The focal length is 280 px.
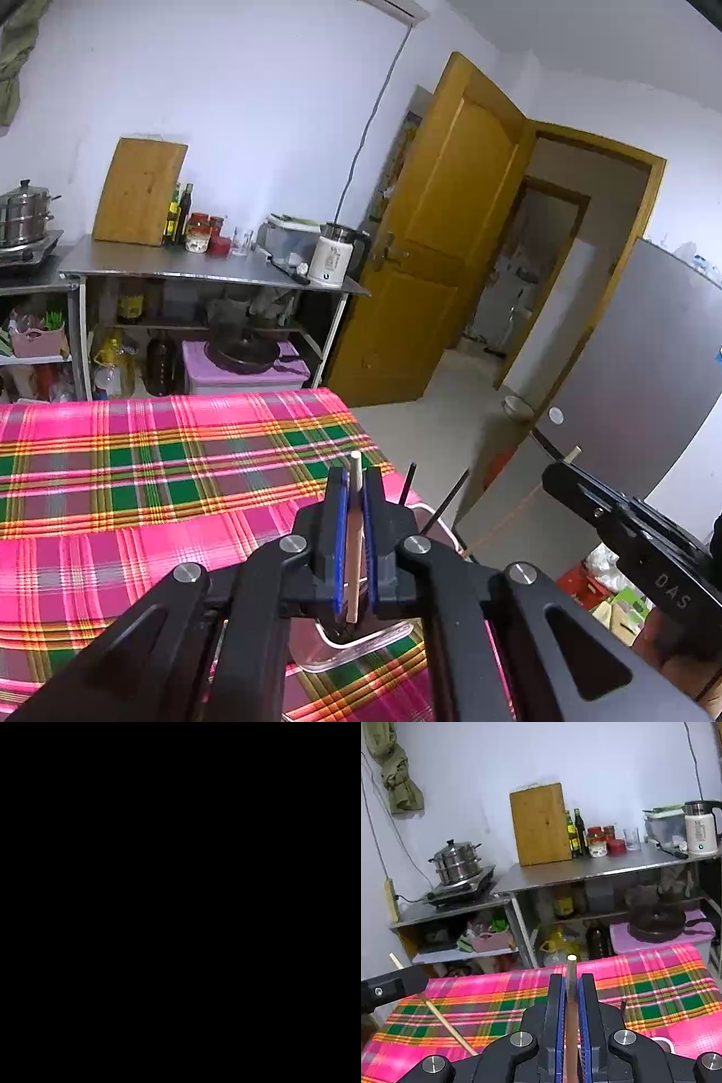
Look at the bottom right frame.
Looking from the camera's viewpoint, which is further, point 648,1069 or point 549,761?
point 549,761

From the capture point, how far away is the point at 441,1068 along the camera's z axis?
2.48 inches

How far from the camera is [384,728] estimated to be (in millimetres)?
1243

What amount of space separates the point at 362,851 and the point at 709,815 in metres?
1.706

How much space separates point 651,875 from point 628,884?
5.77 inches

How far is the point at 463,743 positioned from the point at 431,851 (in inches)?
28.74

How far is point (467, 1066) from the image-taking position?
0.227 feet

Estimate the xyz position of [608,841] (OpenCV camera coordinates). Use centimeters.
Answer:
(36.4, -33.9, 150.3)

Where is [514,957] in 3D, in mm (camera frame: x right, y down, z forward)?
(-152, 306, 1544)

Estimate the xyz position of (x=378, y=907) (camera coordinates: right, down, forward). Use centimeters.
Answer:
(-89.0, 2.2, 135.6)

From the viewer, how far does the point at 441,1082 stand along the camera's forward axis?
0.058 m

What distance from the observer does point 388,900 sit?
4.619 ft

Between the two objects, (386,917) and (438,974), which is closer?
(386,917)

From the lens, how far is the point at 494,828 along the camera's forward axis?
167.1 centimetres

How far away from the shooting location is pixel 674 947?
0.610m

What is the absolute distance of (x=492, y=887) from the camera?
147.6cm

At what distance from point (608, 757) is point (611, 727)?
0.613 feet

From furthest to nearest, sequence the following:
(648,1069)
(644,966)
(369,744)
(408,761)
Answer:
(408,761) > (369,744) > (644,966) > (648,1069)

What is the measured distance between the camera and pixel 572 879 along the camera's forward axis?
1.231 meters

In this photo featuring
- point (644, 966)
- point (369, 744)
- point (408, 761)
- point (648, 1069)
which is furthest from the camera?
point (408, 761)

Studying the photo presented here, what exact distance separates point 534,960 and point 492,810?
2.984ft

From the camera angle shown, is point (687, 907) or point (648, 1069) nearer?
point (648, 1069)

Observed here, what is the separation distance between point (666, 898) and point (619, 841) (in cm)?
41.2
